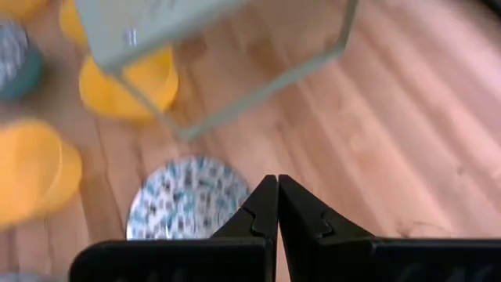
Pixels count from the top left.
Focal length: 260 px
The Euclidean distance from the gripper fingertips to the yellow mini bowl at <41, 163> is 36.0 cm.
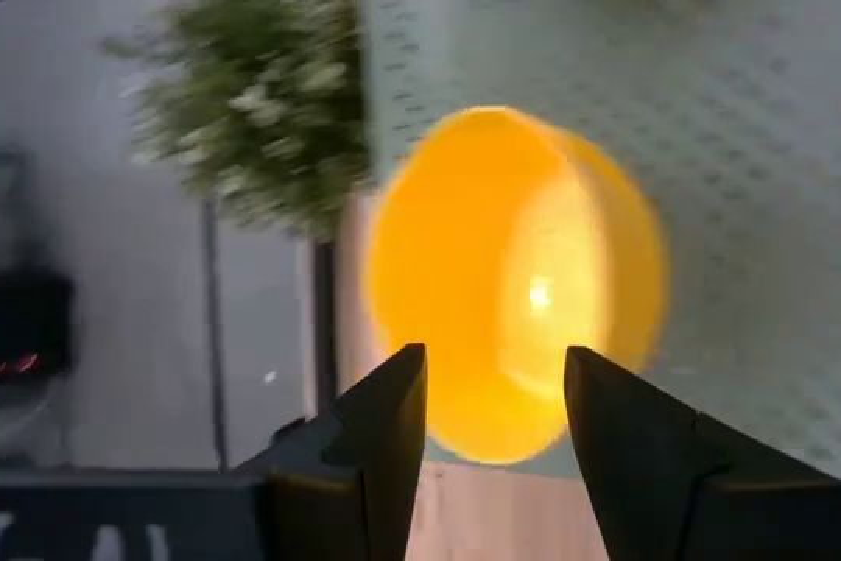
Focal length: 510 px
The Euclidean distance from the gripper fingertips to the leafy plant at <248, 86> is 23.8 cm.
